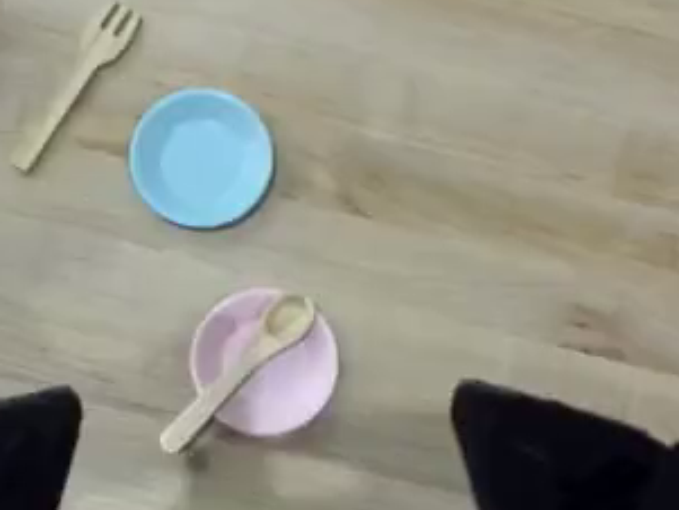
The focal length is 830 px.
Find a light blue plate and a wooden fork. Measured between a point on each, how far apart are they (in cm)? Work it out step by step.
Light blue plate: pixel (201, 154), depth: about 45.7 cm
Wooden fork: pixel (111, 30), depth: about 46.6 cm
Offset across the image: about 8.9 cm
Depth offset = 46.6 - 45.7 = 0.9 cm
Distance = sqrt(offset across the image^2 + depth offset^2) = sqrt(8.9^2 + 0.9^2) = 8.9 cm
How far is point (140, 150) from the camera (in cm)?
45.3
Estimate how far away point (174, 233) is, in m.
0.458
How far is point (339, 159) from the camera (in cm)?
46.3
